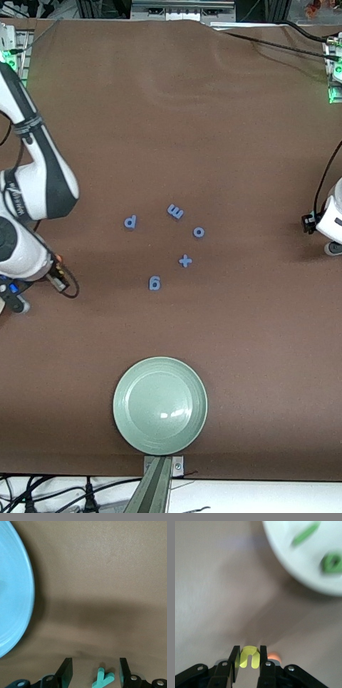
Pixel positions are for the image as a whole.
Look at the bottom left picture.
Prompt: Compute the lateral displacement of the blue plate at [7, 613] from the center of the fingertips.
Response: Left 0.10 meters.

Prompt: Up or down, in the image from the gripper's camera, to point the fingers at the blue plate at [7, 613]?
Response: Up.

